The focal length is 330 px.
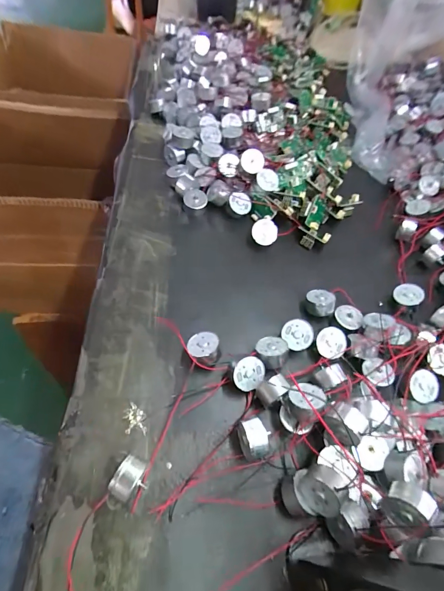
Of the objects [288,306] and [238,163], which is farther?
[238,163]

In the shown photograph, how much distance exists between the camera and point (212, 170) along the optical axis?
1.114ft

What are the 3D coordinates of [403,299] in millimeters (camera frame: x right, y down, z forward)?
(162, 4, 291)

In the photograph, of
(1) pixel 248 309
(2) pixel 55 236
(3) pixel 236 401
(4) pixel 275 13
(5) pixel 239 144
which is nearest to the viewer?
(3) pixel 236 401

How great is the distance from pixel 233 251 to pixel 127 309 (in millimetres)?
118

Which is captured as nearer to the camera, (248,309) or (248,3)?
(248,309)

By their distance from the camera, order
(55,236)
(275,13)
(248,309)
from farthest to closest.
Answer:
(275,13) → (55,236) → (248,309)

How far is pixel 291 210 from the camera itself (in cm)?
33.0

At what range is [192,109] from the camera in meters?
0.400

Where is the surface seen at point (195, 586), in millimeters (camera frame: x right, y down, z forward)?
(-14, 156, 175)

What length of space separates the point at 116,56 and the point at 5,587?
1.160 m

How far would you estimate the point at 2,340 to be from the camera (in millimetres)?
862

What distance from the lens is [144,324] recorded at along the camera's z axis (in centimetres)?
25.0

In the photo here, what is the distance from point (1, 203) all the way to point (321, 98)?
1.486 feet

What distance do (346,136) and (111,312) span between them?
388 millimetres

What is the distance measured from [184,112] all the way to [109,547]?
424mm

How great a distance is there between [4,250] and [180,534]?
0.509 m

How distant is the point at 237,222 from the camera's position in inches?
13.06

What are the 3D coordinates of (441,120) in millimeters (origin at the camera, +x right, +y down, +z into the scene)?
(298, -238, 444)

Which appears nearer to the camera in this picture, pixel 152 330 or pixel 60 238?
pixel 152 330

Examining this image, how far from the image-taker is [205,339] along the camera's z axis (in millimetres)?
240

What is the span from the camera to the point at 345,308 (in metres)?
0.276

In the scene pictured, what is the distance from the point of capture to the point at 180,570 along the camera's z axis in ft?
0.585
